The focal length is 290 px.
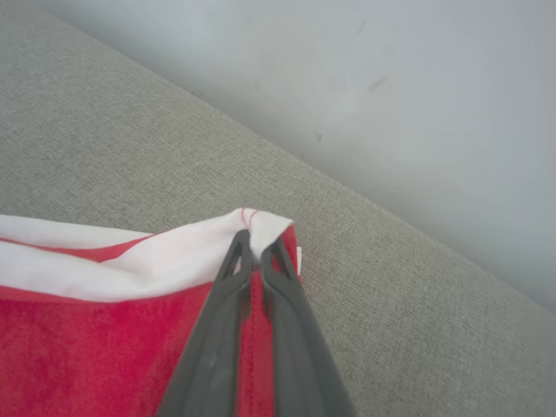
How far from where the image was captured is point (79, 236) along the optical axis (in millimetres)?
135

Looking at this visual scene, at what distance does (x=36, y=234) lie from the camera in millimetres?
130

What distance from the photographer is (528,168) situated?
0.236 meters

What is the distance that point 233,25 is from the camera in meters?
0.293

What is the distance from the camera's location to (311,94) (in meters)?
0.299

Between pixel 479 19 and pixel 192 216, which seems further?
pixel 479 19

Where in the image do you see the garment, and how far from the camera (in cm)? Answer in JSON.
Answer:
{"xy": [41, 324], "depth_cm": 11.3}

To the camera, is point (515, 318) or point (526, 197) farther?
point (526, 197)

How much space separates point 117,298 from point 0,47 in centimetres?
24.6

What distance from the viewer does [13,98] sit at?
0.613 ft

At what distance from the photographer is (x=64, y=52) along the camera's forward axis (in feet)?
0.740

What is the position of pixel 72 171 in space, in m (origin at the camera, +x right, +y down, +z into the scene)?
(-0.123, -0.023, 0.164)

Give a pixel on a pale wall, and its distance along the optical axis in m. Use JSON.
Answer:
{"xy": [417, 86], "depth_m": 0.241}

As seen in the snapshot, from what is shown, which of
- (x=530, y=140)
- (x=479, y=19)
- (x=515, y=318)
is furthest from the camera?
(x=530, y=140)

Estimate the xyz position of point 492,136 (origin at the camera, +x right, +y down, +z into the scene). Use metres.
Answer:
(0.175, -0.058, 0.236)

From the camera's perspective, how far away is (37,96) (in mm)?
192

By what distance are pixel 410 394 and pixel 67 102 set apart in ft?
0.908

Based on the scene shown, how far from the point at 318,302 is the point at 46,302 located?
12.8cm

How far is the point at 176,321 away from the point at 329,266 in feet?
0.288
